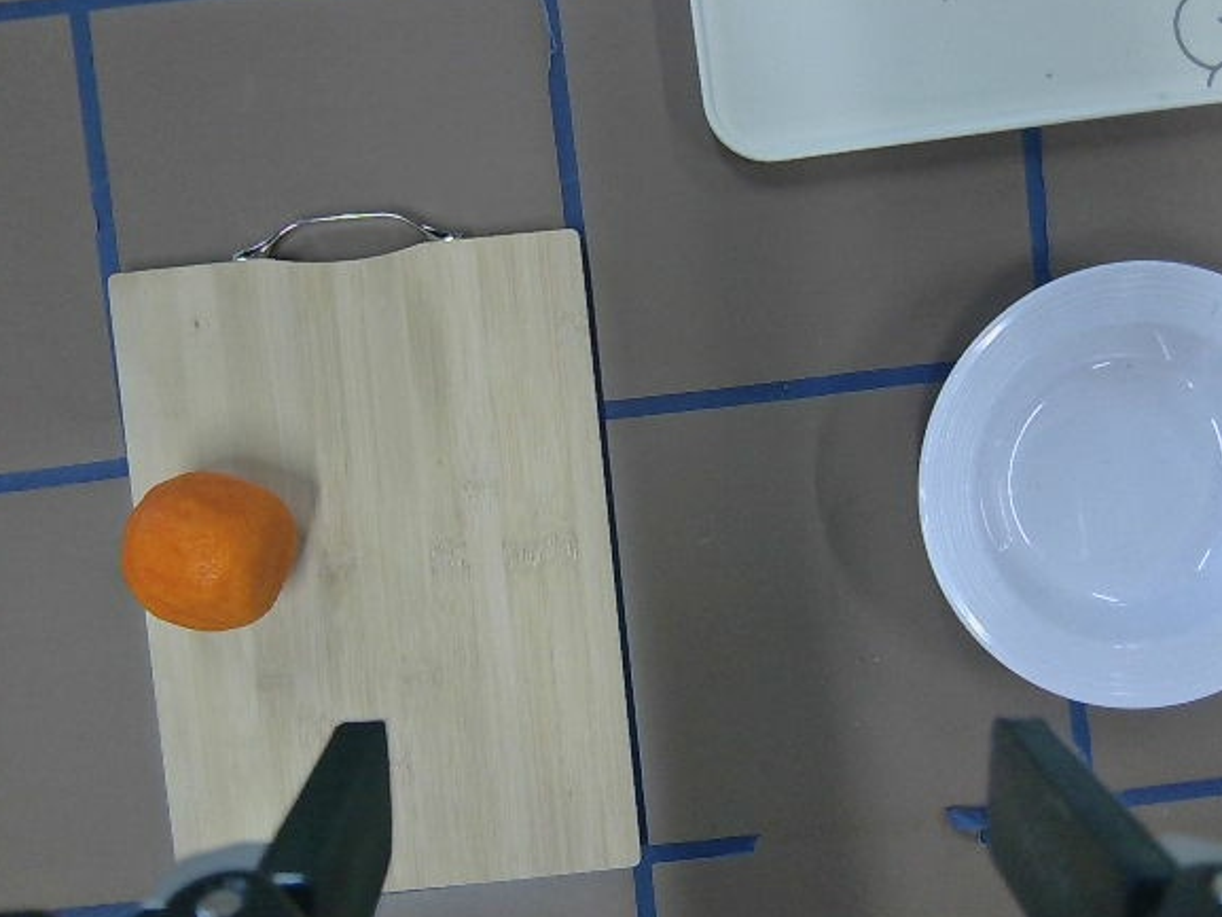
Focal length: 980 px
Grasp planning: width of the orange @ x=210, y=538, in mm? 76 millimetres
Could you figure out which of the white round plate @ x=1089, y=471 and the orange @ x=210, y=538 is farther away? the white round plate
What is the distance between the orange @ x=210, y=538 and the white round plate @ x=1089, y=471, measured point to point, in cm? 43.4 centimetres
